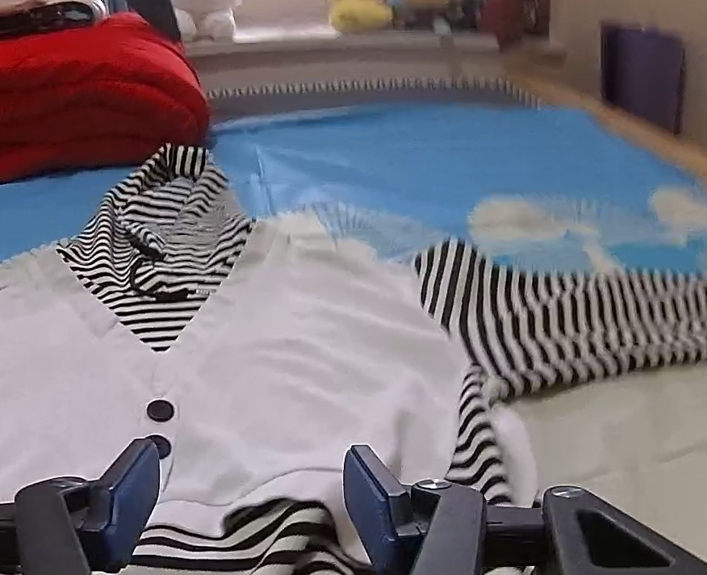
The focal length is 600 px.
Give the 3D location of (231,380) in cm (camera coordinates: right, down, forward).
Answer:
(-9.5, 7.3, 46.6)

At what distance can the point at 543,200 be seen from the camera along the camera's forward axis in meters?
0.822

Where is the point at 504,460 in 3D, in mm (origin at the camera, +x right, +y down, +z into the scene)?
(99, 108, 369)

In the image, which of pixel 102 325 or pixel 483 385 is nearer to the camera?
pixel 483 385

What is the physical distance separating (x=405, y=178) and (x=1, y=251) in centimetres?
58.2

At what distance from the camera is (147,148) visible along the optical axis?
3.239 ft

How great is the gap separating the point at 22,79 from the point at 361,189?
1.915ft

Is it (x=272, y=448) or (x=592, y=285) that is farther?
(x=592, y=285)

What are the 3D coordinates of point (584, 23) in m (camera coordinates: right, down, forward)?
(0.649, -0.709, 1.455)

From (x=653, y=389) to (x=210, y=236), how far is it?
1.673ft

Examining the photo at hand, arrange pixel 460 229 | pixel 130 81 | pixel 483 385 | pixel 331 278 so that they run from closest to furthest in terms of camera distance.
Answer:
pixel 483 385 → pixel 331 278 → pixel 460 229 → pixel 130 81

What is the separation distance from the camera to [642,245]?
0.709 metres

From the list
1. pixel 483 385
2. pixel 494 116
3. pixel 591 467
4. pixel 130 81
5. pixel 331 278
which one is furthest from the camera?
pixel 494 116

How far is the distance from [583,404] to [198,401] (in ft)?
0.983

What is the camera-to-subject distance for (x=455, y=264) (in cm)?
59.5

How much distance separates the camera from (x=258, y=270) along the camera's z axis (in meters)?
0.627

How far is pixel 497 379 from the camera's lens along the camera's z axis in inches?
17.96

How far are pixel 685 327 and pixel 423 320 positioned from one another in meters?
0.270

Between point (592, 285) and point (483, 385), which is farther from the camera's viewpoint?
point (592, 285)

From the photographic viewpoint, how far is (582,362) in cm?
48.4

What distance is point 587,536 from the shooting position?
83 mm

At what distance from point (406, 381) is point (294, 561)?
207 mm

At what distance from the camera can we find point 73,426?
40.7 centimetres
